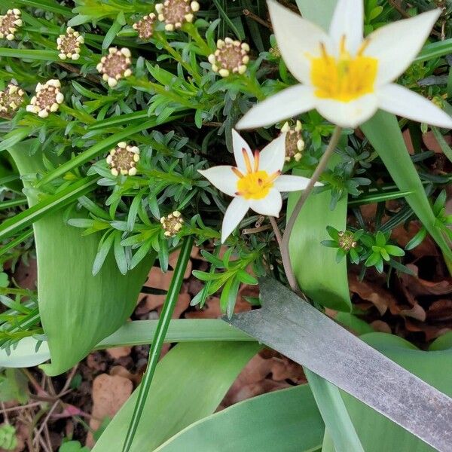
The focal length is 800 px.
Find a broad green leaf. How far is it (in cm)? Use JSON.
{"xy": [75, 284], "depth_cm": 30.9}
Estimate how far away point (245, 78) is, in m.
0.260
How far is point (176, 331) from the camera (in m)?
0.341
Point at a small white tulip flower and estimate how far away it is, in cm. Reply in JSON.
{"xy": [254, 181], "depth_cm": 25.3}
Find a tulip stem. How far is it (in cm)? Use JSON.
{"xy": [299, 207], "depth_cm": 24.4}
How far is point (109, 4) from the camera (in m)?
0.281
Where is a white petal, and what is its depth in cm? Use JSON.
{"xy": [279, 108], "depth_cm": 20.4}
